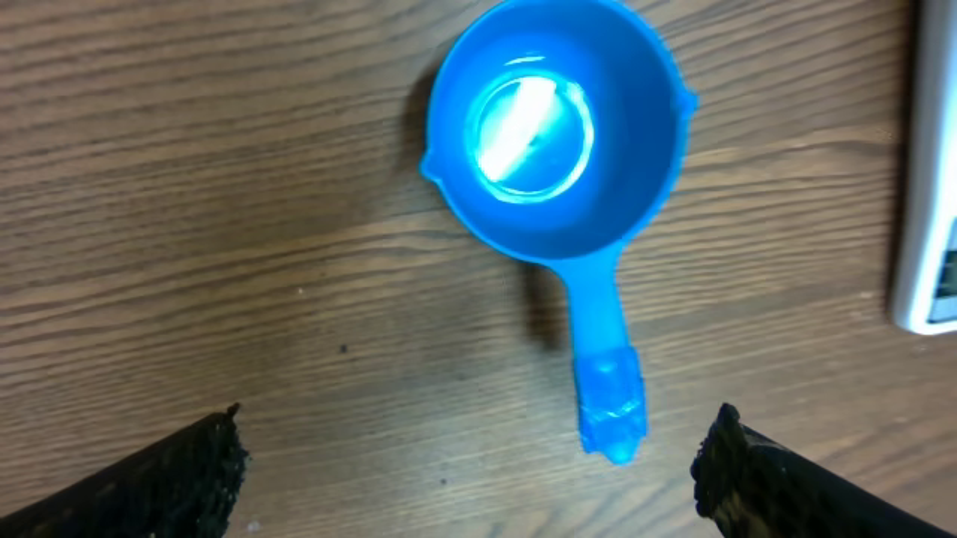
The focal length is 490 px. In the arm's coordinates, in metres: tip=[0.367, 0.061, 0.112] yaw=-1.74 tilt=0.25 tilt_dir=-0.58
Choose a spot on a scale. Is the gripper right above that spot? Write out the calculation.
Scale: pixel (924, 286)
Going straight down, the gripper lands at: (448, 283)
Offset right in the picture ~ 0.222 m
Offset up in the picture ~ -0.001 m
Picture right, in the arm's axes = (cos(yaw), sin(yaw)) = (cos(-1.74), sin(-1.74)) = (-0.168, -0.986)
Picture up, in the arm's axes = (-sin(yaw), cos(yaw)) = (0.986, -0.168)
Move = offset right * picture right + offset up * picture up = 0.222 * (-0.168, -0.986) + (-0.001) * (0.986, -0.168) = (-0.038, -0.219) m
Goal = tip + move = (0.367, 0.061) + (-0.038, -0.219) = (0.329, -0.158) m
Length of the move = sqrt((-0.038)**2 + (-0.219)**2) = 0.222 m
Lined up (within 0.02 m)? 0.222 >= 0.02, so no
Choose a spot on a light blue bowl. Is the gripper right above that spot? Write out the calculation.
Light blue bowl: pixel (562, 103)
Going straight down, the gripper lands at: (448, 283)
Offset right in the picture ~ 0.047 m
Offset up in the picture ~ 0.077 m
Picture right, in the arm's axes = (cos(yaw), sin(yaw)) = (cos(-1.74), sin(-1.74)) = (-0.168, -0.986)
Picture up, in the arm's axes = (-sin(yaw), cos(yaw)) = (0.986, -0.168)
Move = offset right * picture right + offset up * picture up = 0.047 * (-0.168, -0.986) + 0.077 * (0.986, -0.168) = (0.068, -0.059) m
Goal = tip + move = (0.367, 0.061) + (0.068, -0.059) = (0.435, 0.002) m
Length of the move = sqrt(0.068**2 + (-0.059)**2) = 0.090 m
Lined up (within 0.02 m)? 0.090 >= 0.02, so no
